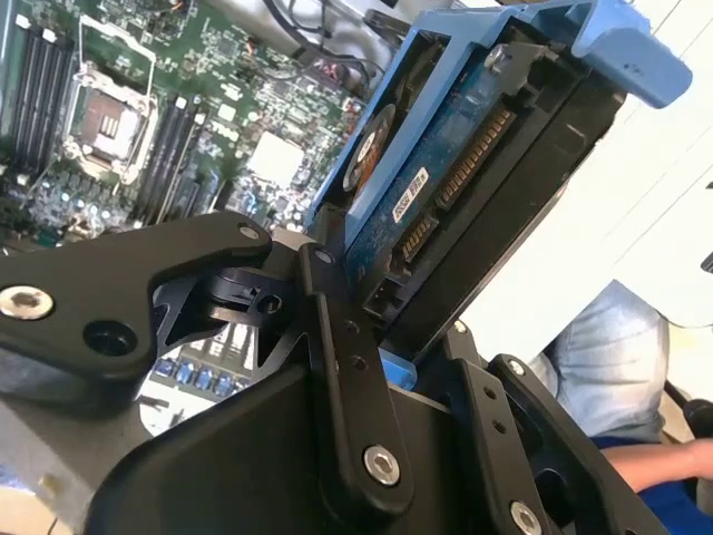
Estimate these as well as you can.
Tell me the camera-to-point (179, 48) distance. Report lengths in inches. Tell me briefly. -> The distance from the camera to point (179, 48) is 15.7 in.
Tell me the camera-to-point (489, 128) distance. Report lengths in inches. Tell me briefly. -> The distance from the camera to point (489, 128) is 3.8 in.
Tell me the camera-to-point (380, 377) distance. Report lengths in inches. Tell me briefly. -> The distance from the camera to point (380, 377) is 3.3 in.
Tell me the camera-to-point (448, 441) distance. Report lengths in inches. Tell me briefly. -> The distance from the camera to point (448, 441) is 3.4 in.
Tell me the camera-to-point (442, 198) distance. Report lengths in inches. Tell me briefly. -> The distance from the camera to point (442, 198) is 4.1 in.
